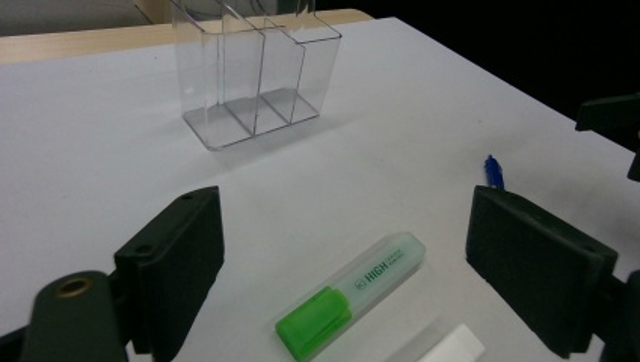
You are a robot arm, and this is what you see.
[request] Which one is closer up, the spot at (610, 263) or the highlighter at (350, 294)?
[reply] the spot at (610, 263)
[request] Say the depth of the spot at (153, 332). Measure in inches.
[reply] 2.5 in
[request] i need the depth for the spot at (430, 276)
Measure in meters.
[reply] 0.239 m
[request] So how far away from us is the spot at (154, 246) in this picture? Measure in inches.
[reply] 2.5 in
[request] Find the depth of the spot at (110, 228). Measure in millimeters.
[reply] 212 mm
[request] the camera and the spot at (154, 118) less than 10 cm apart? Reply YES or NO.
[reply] NO
